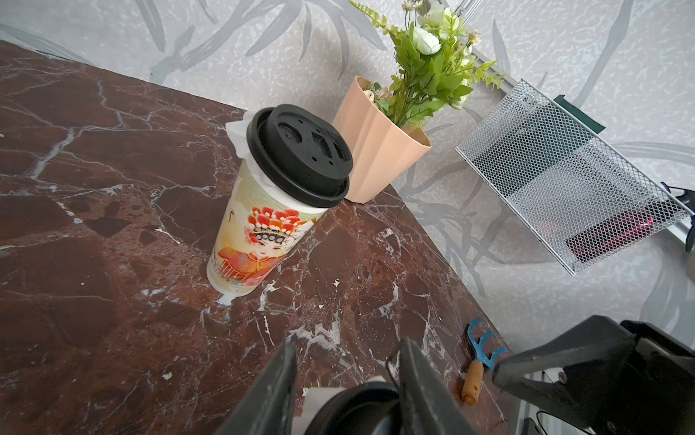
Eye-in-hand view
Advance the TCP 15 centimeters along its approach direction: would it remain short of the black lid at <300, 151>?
Nope
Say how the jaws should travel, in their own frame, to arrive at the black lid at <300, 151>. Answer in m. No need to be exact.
0.03 meters left, 0.05 meters up, 0.11 meters forward
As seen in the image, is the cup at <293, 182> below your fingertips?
Nope
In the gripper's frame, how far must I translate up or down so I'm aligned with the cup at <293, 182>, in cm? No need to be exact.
3 centimeters up
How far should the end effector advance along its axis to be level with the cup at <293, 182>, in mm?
91 millimeters
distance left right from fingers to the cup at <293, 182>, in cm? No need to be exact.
3 centimeters left
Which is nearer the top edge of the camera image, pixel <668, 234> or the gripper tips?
Pixel <668, 234>
